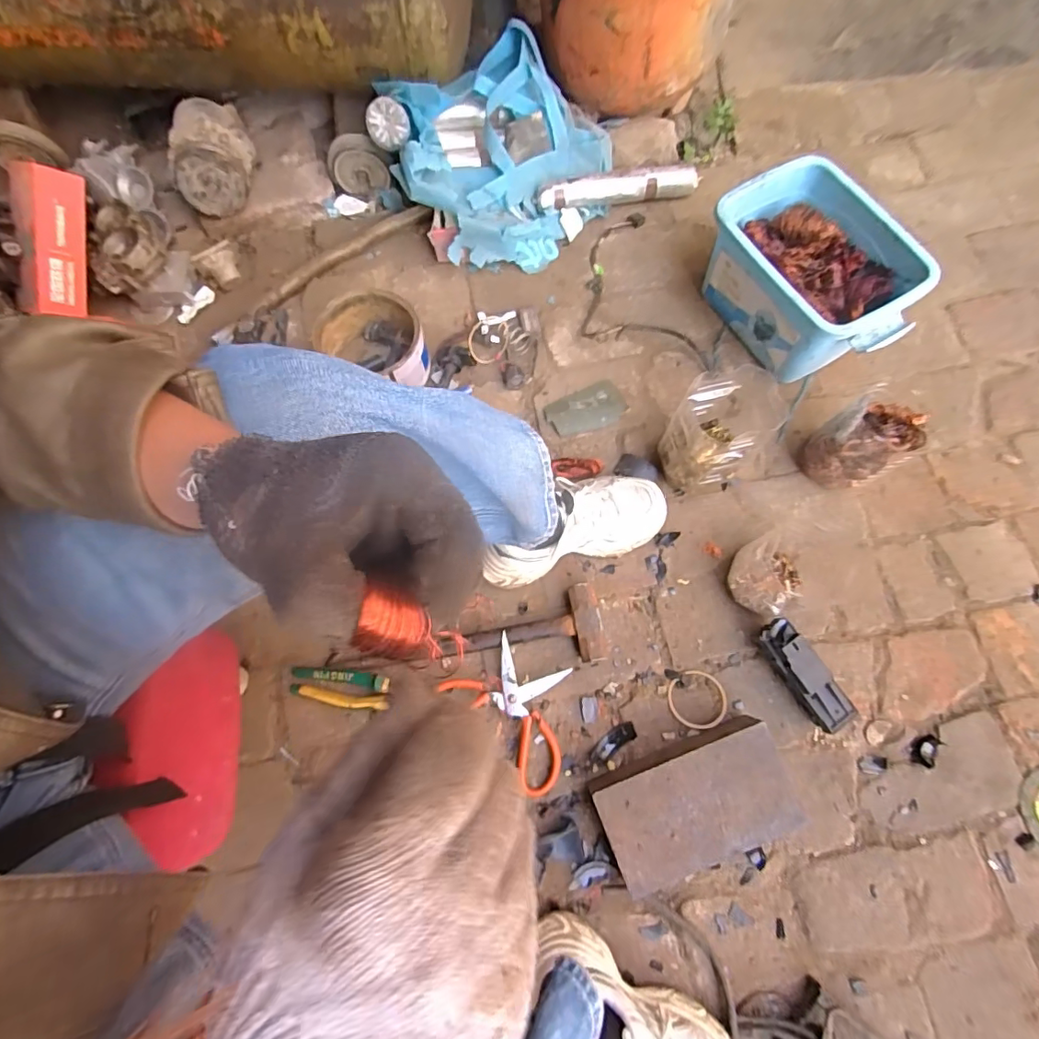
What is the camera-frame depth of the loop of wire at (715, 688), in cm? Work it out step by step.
Opposite edges: (666, 700), (728, 700)
Physical size across the view ≈ 7.9 cm
Size in pixels = 728 − 666 = 62 px
Focal length ≈ 530 px
Distance = focal length × physical size / size in pixels = 530 × 7.9 / 62 = 67.5 cm
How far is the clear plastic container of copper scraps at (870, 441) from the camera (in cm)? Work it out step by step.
Opposite edges: (814, 483), (923, 413)
Physical size across the view ≈ 17.2 cm
Size in pixels = √((923 − 814)² + (483 − 413)²) = 130 px
Distance = focal length × physical size / size in pixels = 530 × 17.2 / 130 = 70.1 cm
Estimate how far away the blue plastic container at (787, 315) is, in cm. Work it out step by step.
Opposite edges: (731, 189), (888, 345)
Physical size across the view ≈ 31.6 cm
Size in pixels = √((888 − 731)² + (345 − 189)²) = 221 px
Distance = focal length × physical size / size in pixels = 530 × 31.6 / 221 = 75.8 cm
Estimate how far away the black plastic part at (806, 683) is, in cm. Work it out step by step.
Opposite edges: (765, 625), (842, 728)
Physical size across the view ≈ 15.9 cm
Size in pixels = √((842 − 765)² + (728 − 625)²) = 129 px
Distance = focal length × physical size / size in pixels = 530 × 15.9 / 129 = 65.3 cm
